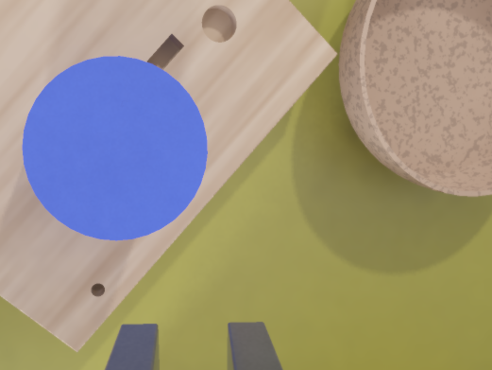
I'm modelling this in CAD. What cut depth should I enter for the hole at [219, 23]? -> 0.6 centimetres
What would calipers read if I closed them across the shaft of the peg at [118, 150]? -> 4.4 centimetres
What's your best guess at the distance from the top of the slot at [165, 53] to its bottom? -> 0.9 centimetres
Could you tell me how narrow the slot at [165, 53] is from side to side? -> 0.6 centimetres
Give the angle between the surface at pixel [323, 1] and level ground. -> 0°
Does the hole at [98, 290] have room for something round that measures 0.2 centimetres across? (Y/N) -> Y
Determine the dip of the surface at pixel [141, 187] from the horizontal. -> 0°
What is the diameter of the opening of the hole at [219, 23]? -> 1.3 centimetres
